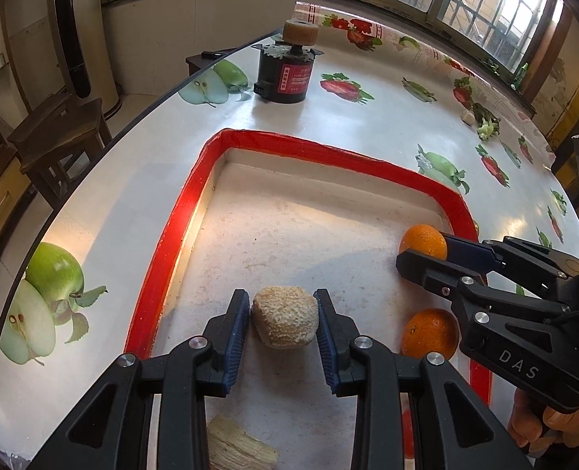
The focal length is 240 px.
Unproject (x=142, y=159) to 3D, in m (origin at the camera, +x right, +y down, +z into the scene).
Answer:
(-0.109, -0.056, 0.153)

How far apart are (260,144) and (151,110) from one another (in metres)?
0.11

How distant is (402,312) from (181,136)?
0.21 metres

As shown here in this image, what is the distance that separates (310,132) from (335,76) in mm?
167

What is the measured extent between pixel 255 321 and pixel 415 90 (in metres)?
0.47

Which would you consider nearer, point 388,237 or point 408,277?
point 408,277

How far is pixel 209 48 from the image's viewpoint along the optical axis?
3.514 ft

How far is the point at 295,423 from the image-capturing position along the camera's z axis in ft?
0.33

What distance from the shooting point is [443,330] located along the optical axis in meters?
0.10

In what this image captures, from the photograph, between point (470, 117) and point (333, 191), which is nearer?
point (333, 191)

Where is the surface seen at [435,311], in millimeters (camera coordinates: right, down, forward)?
(81, 42, 114)

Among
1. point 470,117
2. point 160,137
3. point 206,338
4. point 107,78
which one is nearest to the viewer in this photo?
point 206,338

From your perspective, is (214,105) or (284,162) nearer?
(284,162)

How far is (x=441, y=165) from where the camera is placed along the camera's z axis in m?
0.24

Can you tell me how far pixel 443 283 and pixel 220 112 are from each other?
0.742 ft

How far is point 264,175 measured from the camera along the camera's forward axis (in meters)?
0.17

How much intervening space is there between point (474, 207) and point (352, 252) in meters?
0.18

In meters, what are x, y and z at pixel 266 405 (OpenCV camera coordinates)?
(-0.011, 0.087, 0.102)

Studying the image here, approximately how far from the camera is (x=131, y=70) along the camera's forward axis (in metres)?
1.20

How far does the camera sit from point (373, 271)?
0.15 m

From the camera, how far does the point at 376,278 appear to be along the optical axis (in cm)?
14.9

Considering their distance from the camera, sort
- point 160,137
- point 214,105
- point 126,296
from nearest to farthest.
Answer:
point 126,296, point 160,137, point 214,105

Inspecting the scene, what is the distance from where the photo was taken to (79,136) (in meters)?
0.54
